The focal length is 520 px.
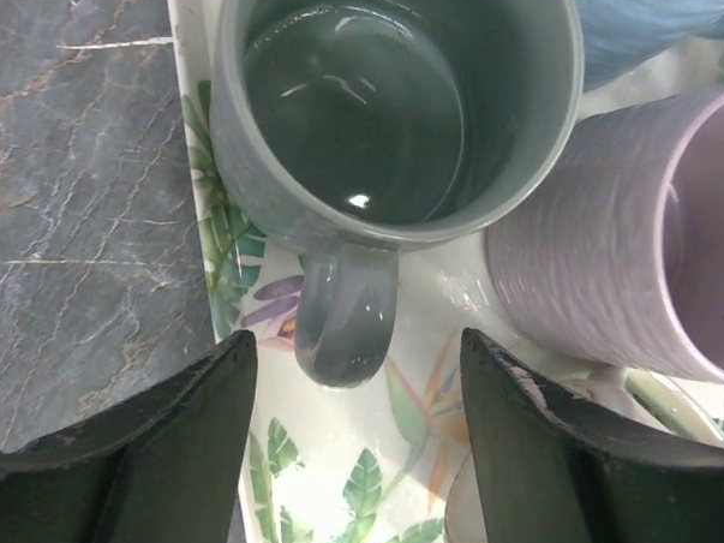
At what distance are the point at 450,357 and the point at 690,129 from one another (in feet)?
0.40

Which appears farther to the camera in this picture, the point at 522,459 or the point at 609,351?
the point at 609,351

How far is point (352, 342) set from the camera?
0.437 feet

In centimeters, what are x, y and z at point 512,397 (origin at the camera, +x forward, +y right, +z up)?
(9.4, 2.7, -2.3)

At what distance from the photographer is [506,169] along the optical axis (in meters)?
0.15

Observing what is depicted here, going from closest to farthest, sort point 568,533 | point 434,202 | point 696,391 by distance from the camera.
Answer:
1. point 568,533
2. point 434,202
3. point 696,391

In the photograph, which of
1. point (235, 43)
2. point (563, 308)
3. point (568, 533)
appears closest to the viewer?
point (568, 533)

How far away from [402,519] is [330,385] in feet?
0.35

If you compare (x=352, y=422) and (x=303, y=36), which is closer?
(x=303, y=36)

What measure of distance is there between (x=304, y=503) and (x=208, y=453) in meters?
0.12

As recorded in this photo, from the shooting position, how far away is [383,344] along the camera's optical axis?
136 millimetres

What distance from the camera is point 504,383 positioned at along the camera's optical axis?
10.0 cm

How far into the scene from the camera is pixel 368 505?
0.702 feet

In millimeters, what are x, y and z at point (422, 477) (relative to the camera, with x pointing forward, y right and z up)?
(219, 25, -87)

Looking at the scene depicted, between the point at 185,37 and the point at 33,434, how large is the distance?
15.2 cm

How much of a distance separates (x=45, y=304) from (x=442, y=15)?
0.17 metres

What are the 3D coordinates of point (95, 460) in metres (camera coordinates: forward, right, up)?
(0.061, -0.032, -0.022)

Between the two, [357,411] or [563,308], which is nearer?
[563,308]

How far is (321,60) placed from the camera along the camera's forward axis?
0.637 feet

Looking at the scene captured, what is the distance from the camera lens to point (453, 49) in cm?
18.4

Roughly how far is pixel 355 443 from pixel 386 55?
0.15m

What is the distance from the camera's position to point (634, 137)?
15.7 cm

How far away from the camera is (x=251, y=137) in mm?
113
